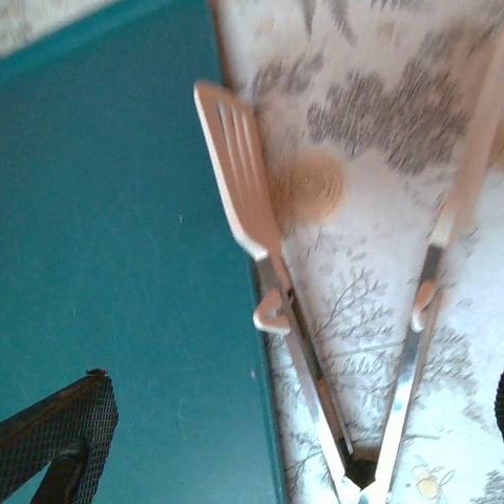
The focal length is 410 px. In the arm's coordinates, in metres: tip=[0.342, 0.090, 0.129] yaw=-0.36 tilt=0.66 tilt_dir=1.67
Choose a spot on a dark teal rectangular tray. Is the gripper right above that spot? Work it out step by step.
Dark teal rectangular tray: at (87, 243)
Going straight down, the gripper lands at: (383, 343)
Offset right in the image ≈ -0.189 m
Offset up in the image ≈ 0.063 m
Image right, in the arm's axes = (cos(yaw), sin(yaw)) = (cos(-0.36), sin(-0.36)) = (0.936, -0.352)
Image up, in the arm's axes = (-sin(yaw), cos(yaw)) = (0.352, 0.936)
Move = offset right × image right + offset up × image up = -0.189 × (0.936, -0.352) + 0.063 × (0.352, 0.936) = (-0.155, 0.125) m
New position = tip + move = (0.342, 0.090) + (-0.155, 0.125) = (0.187, 0.215) m
Distance to move = √((-0.155)² + 0.125²) = 0.199 m
Lined up (within 0.02 m)? 0.199 ≥ 0.02, so no
